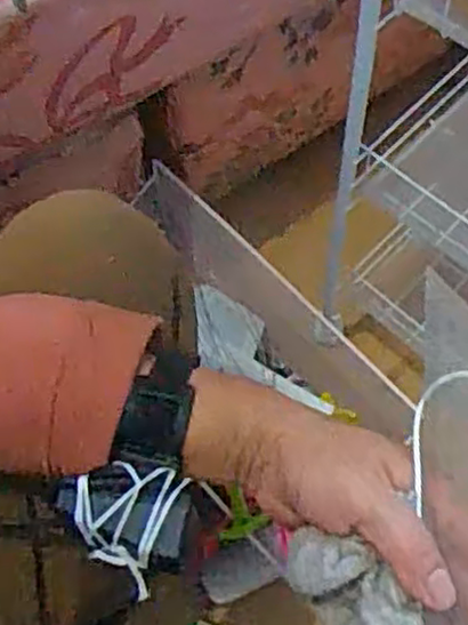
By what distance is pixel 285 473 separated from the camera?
0.397 meters

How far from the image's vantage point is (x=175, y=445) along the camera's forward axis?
41.8cm

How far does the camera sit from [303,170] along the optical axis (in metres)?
0.994

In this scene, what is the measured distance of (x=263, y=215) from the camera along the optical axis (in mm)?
1013

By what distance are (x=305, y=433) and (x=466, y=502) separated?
7.8 centimetres

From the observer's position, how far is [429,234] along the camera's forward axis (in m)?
0.653

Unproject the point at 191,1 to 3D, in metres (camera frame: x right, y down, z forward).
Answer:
(-0.034, -0.243, 0.584)

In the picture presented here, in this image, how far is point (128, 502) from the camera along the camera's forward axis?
41.1 cm

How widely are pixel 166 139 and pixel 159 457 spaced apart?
18.34 inches

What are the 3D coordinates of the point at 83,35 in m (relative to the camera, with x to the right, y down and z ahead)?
(-0.111, -0.203, 0.554)

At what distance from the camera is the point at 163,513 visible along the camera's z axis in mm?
412

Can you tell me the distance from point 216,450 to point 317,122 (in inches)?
23.79

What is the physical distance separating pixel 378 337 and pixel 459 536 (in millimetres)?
550

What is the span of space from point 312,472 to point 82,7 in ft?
1.164

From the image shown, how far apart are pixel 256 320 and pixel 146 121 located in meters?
0.243

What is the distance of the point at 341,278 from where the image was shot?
816 millimetres

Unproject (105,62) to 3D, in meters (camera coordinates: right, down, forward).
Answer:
(-0.100, -0.194, 0.588)

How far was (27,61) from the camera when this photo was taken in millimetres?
539
